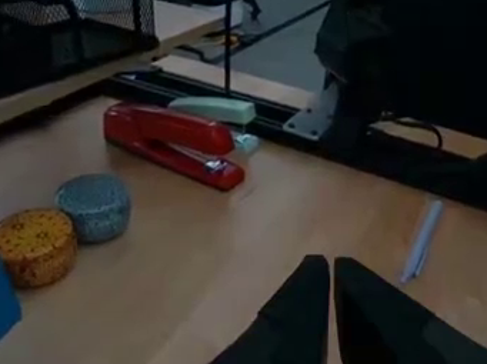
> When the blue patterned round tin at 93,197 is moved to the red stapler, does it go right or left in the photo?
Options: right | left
right
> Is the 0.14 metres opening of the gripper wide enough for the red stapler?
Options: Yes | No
Yes
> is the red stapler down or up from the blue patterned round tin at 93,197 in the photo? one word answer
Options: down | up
up
